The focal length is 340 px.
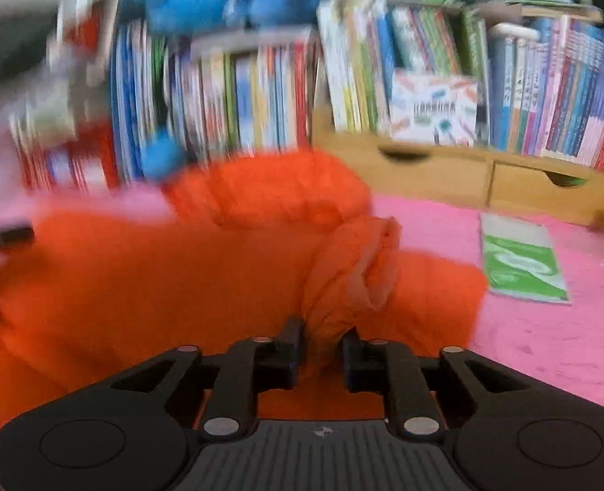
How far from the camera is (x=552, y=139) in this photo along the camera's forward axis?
15.02 inches

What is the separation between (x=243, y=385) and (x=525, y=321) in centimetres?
26.7

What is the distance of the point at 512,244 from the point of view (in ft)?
1.116

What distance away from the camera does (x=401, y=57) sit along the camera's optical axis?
0.432 meters

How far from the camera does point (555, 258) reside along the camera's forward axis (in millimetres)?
312

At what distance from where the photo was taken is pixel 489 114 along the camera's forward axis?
396 mm

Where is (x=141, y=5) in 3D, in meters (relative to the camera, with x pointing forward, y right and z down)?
(0.422, -0.279, -0.402)

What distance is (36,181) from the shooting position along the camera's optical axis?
24.27 inches

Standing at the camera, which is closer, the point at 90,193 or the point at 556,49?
the point at 556,49

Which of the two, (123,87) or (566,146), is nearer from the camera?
(566,146)

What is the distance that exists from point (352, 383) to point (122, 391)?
61 mm

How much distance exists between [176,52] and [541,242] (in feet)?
1.962

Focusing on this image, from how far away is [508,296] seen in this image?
0.271 metres

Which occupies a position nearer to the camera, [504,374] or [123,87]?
[504,374]

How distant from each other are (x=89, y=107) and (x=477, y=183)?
0.638 m

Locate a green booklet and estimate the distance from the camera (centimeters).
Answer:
(523,260), 31.4 centimeters

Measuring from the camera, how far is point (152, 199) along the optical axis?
0.516 meters

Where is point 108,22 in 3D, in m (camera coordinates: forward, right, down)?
(0.422, -0.340, -0.380)
